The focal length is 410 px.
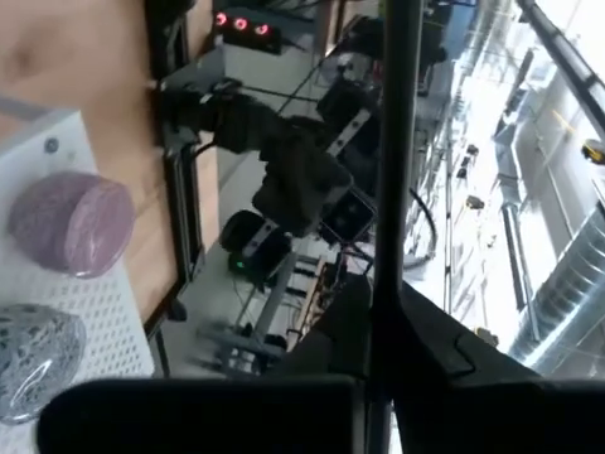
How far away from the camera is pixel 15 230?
0.243 metres

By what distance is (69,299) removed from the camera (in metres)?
0.309

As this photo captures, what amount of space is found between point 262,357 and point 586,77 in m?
3.217

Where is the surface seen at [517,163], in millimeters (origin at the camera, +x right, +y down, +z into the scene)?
(2441, -724, 4418)

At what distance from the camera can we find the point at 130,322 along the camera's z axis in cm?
40.1

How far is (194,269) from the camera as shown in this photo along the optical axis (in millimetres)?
885

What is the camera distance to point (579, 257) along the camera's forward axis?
2654mm

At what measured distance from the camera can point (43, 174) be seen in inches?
10.13

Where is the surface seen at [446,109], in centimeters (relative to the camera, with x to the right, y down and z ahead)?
(168.5, -137.4, 461.4)

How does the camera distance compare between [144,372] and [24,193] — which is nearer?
[24,193]

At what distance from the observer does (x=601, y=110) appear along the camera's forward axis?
7.012 ft

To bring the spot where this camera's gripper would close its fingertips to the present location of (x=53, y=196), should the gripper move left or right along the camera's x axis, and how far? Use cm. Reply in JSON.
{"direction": "left", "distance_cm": 15.9}

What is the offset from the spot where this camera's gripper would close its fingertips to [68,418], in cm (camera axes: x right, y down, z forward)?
(-4.1, -0.2, -7.2)

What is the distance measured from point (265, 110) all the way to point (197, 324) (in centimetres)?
317.4

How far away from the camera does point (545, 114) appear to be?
409.7 centimetres

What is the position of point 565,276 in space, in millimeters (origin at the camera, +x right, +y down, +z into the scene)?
(1925, 366, 2815)

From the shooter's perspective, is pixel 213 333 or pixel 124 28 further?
pixel 213 333

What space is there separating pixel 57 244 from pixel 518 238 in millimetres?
4582

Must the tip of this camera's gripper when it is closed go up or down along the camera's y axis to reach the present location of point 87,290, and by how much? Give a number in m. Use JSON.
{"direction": "down", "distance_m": 0.031}

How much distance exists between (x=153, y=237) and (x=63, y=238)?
49.8 cm

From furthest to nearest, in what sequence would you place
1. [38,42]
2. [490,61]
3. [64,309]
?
1. [490,61]
2. [38,42]
3. [64,309]

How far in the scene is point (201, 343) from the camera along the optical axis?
373.9cm

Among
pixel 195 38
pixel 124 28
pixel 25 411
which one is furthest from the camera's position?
pixel 195 38

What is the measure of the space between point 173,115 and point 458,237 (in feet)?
13.963

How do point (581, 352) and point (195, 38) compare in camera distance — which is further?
point (581, 352)

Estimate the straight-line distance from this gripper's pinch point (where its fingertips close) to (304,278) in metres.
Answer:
4.413

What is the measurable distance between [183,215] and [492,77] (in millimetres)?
4680
